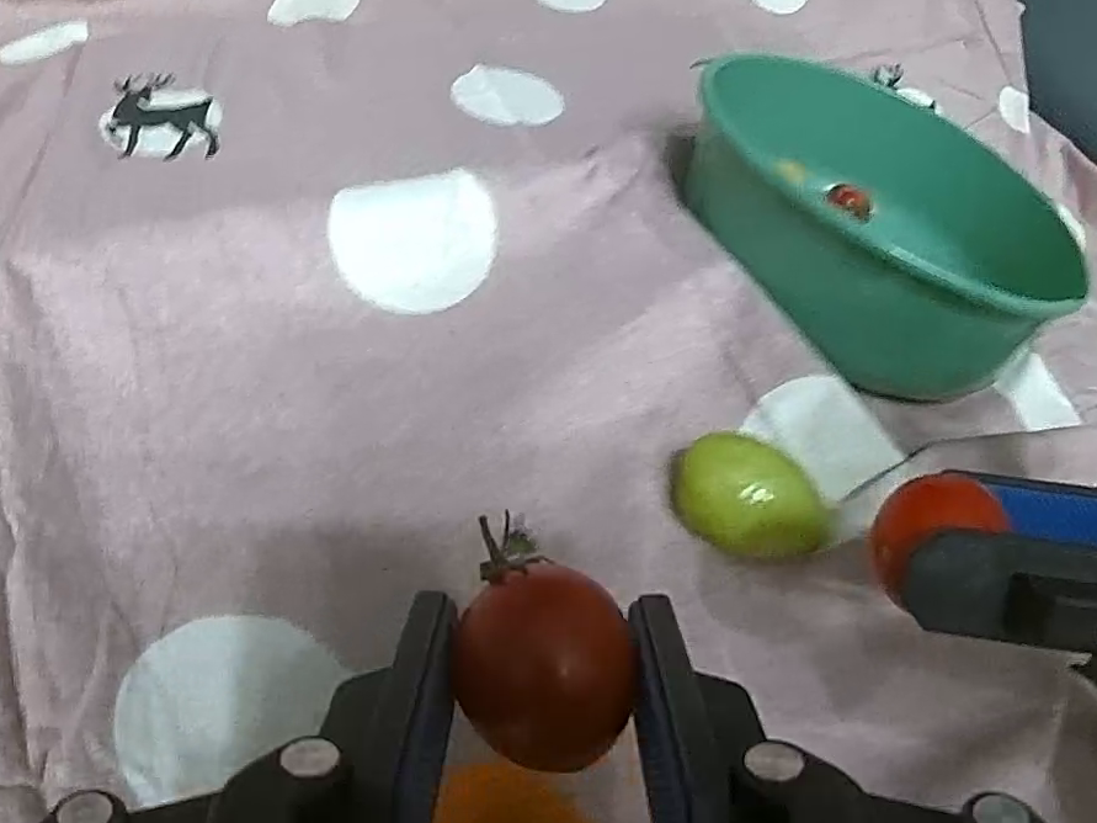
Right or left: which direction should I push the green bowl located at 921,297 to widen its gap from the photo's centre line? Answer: right
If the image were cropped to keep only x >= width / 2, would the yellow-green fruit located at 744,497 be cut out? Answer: no
